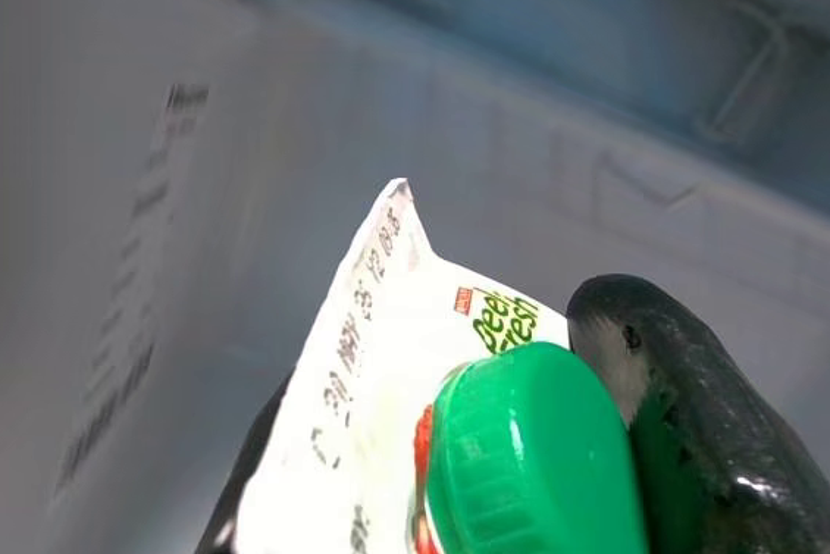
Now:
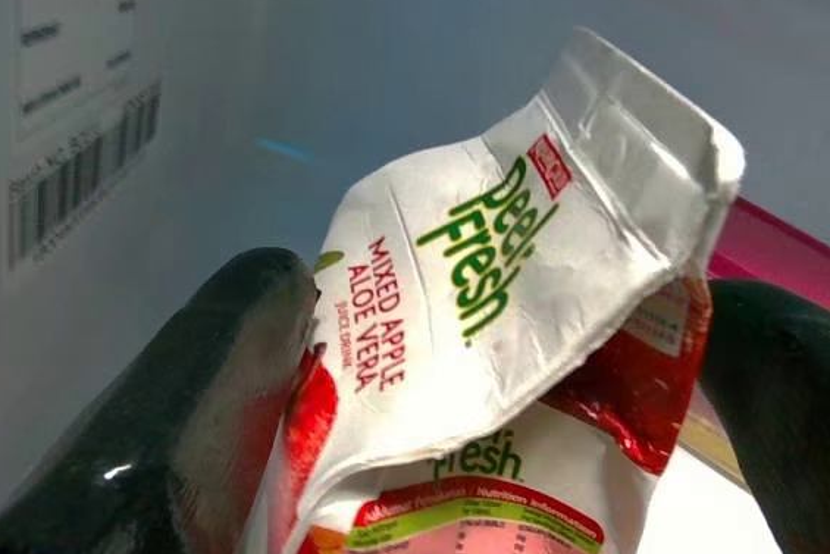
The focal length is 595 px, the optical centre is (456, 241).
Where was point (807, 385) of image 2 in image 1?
on the gripper
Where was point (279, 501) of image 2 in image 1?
out of view
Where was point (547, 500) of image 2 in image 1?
out of view
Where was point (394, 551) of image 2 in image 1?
out of view
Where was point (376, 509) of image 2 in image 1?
out of view
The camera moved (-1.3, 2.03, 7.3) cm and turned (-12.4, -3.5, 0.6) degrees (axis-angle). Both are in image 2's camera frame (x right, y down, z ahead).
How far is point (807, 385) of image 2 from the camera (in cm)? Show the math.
Same point in image 1: it moves with the camera, so can't triangulate
Depth by eye ≈ 6.9 cm
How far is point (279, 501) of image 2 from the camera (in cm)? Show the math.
Same point in image 1: out of view, so can't triangulate
Depth by eye ≈ 8.3 cm
